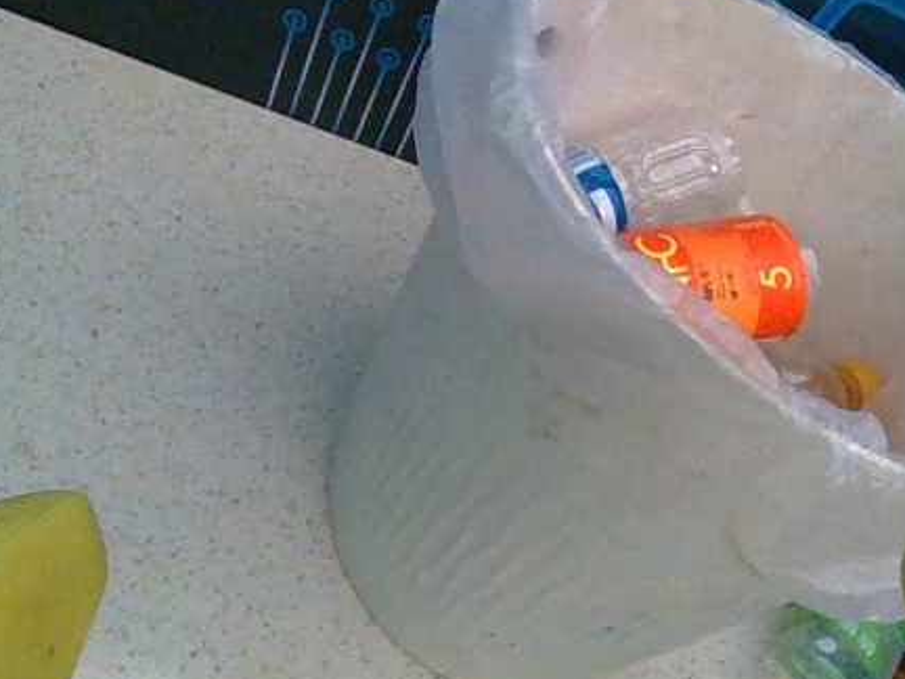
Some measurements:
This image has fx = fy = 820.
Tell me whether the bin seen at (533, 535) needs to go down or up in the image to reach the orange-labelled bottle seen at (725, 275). Up.
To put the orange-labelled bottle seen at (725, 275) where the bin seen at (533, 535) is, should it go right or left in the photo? Left.
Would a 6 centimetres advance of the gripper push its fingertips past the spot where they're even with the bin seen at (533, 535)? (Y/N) N.
